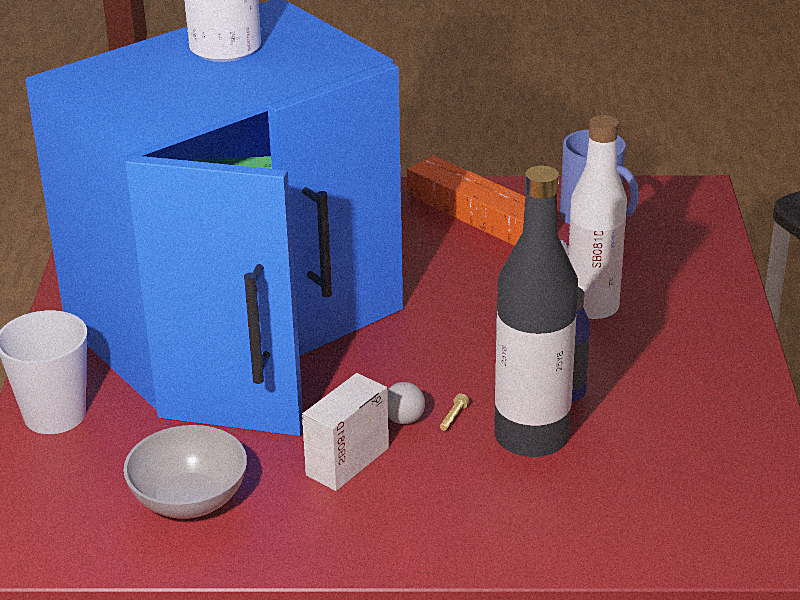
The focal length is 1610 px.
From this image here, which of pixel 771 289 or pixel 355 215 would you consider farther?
pixel 771 289

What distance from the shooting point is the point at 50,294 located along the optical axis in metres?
1.85

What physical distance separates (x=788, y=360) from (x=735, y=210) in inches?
43.09

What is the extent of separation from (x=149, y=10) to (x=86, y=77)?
2808mm

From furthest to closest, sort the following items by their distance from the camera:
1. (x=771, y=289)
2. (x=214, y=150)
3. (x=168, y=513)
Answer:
(x=771, y=289), (x=214, y=150), (x=168, y=513)

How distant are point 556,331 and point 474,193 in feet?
1.52

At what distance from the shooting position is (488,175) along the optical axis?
3593 millimetres

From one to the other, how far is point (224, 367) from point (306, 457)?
12.4 cm

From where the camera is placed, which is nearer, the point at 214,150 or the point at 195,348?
the point at 195,348

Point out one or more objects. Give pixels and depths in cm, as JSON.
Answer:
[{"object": "bottle", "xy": [536, 329], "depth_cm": 151.0}, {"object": "ball", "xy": [405, 402], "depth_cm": 161.6}]

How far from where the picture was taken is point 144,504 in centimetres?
150.5

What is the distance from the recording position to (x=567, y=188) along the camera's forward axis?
1936 millimetres

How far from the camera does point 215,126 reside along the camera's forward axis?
154.6 cm

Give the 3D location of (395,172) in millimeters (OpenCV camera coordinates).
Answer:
(-5, -135, 1706)

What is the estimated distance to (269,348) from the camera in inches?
61.86

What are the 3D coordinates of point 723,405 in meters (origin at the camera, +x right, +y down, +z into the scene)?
(0.334, 0.109, 1.661)

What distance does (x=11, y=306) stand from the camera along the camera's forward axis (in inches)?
125.71

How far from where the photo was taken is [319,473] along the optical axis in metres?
1.56
